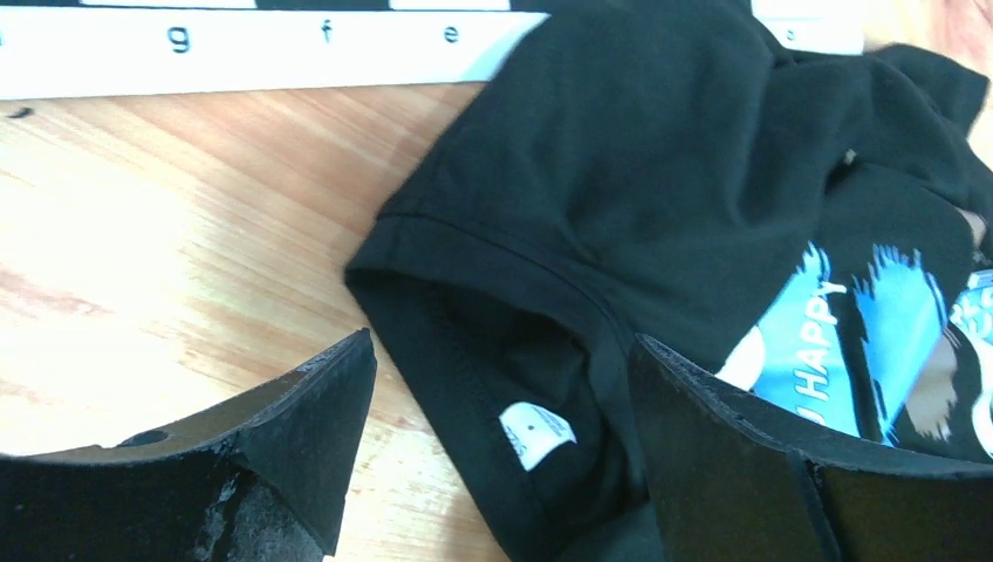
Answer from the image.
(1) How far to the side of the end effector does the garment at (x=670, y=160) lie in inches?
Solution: Right by 2.0 inches.
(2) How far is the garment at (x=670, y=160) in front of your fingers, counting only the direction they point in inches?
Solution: 1.8 inches.
